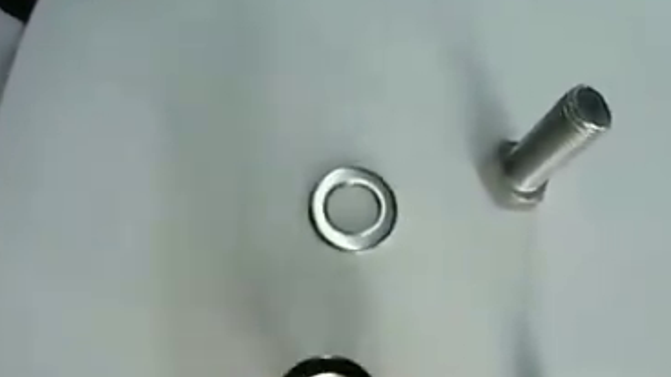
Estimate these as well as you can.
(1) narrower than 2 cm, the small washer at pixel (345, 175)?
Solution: No
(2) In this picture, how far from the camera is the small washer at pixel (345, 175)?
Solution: Around 15.9 cm.
